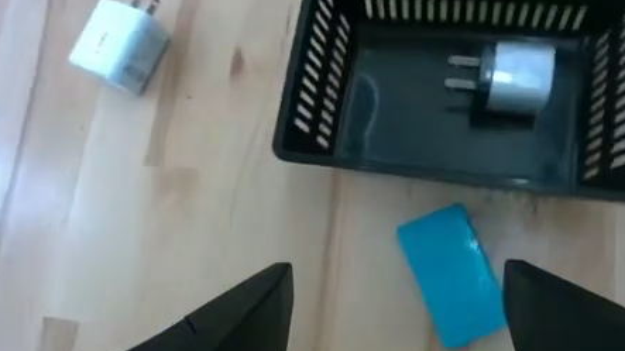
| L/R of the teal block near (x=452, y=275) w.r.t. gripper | right |
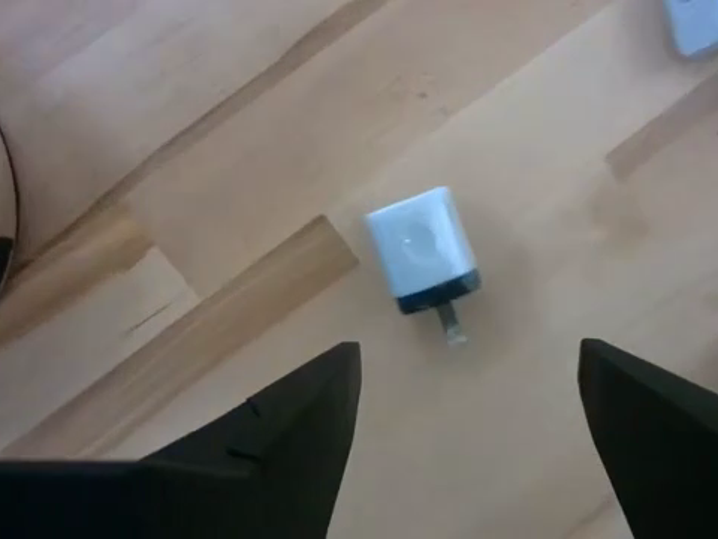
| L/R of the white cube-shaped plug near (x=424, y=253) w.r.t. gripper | left |
